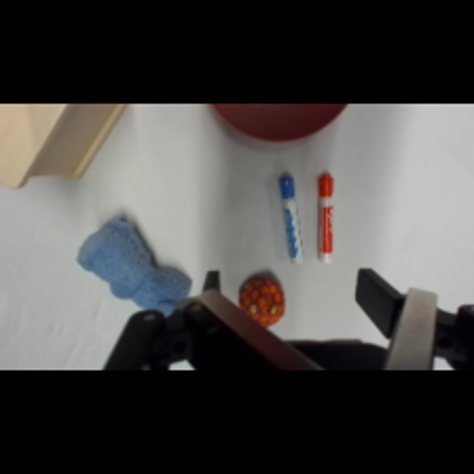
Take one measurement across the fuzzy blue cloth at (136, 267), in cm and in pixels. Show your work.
Real size ≈ 6.3 cm
Edge pixels: (115, 292), (148, 254)
Size in the image = √((148 − 115)² + (292 − 254)²) = 50 px
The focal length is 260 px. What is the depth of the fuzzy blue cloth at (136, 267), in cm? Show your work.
Depth = focal length × real size / size in the image = 260 × 6.3 / 50 = 32.8 cm
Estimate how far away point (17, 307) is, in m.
0.392
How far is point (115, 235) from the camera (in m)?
0.309
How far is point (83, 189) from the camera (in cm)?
34.5
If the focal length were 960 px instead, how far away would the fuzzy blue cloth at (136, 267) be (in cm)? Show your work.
Depth = focal length × real size / size in the image = 960 × 6.3 / 50 = 121.0 cm
